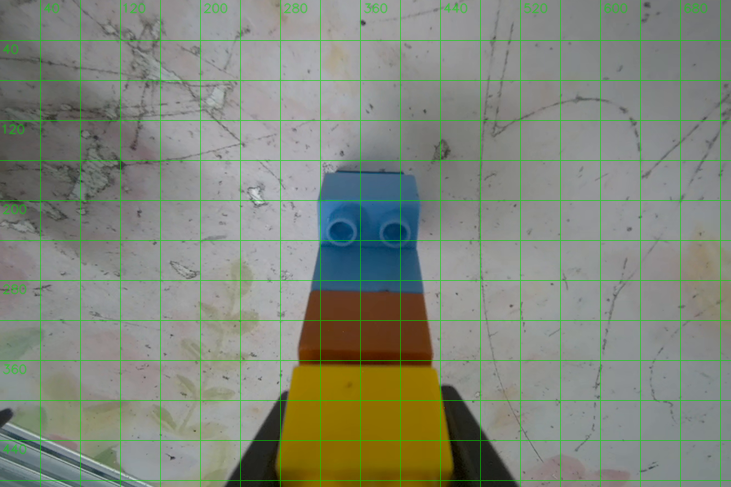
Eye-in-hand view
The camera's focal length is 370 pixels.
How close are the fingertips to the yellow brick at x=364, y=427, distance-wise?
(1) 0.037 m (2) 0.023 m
(2)
